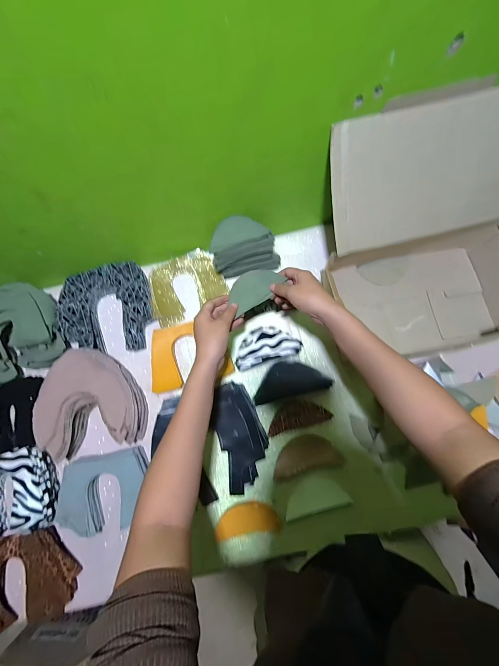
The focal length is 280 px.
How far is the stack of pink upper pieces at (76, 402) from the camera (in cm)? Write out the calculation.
Endpoints: (33, 406), (148, 406)
Actual span ~ 21.5 cm
Span in pixels = 148 - 33 = 115 px
Distance from the camera = focal length * actual span / span in pixels = 280 * 21.5 / 115 = 52.3 cm
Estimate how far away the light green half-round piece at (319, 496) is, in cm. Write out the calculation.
Endpoints: (285, 517), (352, 499)
Actual span ~ 12.0 cm
Span in pixels = sqrt((352 - 285)**2 + (517 - 499)**2) = 69 px
Distance from the camera = focal length * actual span / span in pixels = 280 * 12.0 / 69 = 48.7 cm
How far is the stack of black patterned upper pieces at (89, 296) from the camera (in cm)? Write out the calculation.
Endpoints: (57, 307), (152, 307)
Actual span ~ 19.8 cm
Span in pixels = 152 - 57 = 95 px
Distance from the camera = focal length * actual span / span in pixels = 280 * 19.8 / 95 = 58.4 cm
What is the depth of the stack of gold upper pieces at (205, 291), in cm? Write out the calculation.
Endpoints: (154, 316), (225, 280)
Actual span ~ 17.1 cm
Span in pixels = sqrt((225 - 154)**2 + (316 - 280)**2) = 80 px
Distance from the camera = focal length * actual span / span in pixels = 280 * 17.1 / 80 = 59.9 cm
